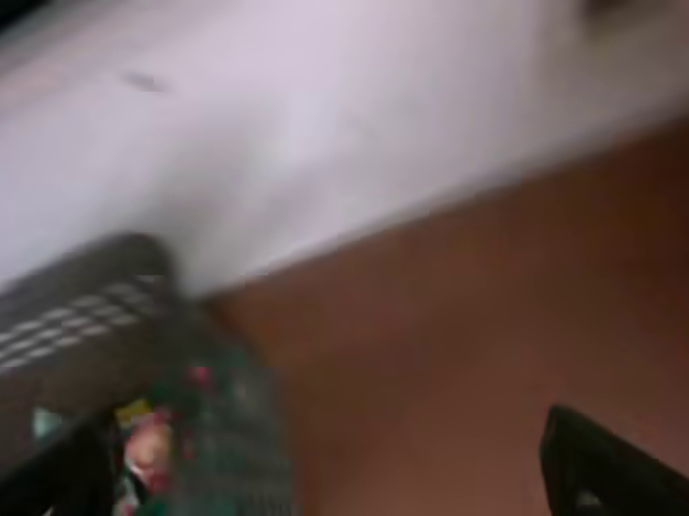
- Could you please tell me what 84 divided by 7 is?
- It is 12.
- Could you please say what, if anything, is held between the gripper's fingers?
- Nothing appears to be held between the gripper's fingers.
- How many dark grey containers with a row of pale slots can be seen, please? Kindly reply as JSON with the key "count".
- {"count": 1}
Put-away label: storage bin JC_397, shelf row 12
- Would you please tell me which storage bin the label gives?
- The label gives storage bin JC_397.
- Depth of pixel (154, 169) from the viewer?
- 0.485 m
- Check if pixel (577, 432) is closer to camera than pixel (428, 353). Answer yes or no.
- yes
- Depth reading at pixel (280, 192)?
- 0.552 m
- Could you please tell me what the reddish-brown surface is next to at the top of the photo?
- The reddish-brown surface is next to a white surface.
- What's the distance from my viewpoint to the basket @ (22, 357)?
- 0.503 m
